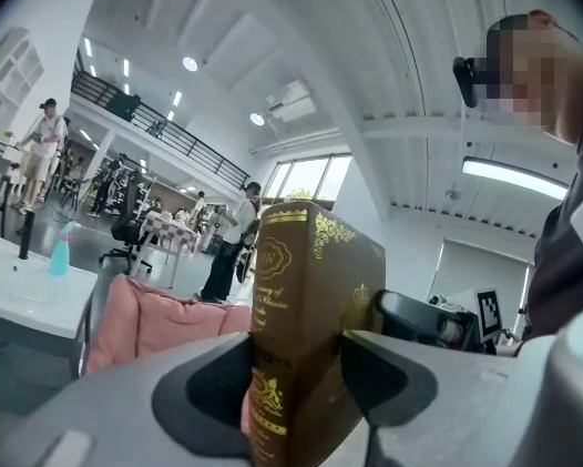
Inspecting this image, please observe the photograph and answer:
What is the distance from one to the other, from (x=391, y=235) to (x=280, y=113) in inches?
184.62

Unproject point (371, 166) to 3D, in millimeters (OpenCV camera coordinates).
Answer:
(1016, -867, 1944)

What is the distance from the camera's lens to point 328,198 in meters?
4.385

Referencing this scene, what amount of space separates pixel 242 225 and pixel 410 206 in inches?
112.45

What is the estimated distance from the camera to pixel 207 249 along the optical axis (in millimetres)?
5287

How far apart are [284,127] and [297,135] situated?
0.770 meters

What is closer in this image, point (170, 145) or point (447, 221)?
point (447, 221)

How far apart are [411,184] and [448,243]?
120.2 centimetres

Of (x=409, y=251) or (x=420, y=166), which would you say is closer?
(x=420, y=166)

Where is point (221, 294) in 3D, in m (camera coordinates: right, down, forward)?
(-0.905, 0.768, 1.945)

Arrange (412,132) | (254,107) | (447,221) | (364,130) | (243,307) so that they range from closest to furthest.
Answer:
1. (243,307)
2. (412,132)
3. (364,130)
4. (447,221)
5. (254,107)

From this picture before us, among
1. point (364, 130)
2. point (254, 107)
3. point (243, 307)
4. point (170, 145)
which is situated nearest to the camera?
point (243, 307)

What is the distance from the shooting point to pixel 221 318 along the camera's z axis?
2.252ft

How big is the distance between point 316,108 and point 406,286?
4828 millimetres

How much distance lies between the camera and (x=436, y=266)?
2146mm

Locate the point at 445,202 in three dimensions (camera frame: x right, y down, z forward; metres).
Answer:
(2.358, -0.535, 2.007)

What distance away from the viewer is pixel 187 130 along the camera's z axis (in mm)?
4762

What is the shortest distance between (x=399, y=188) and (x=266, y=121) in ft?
16.673

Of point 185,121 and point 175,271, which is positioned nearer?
point 175,271

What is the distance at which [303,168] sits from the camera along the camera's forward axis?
18.170ft

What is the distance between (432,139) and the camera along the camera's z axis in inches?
51.84

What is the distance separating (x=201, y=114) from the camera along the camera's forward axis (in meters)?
4.827

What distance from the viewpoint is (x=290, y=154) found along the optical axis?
561.9 cm
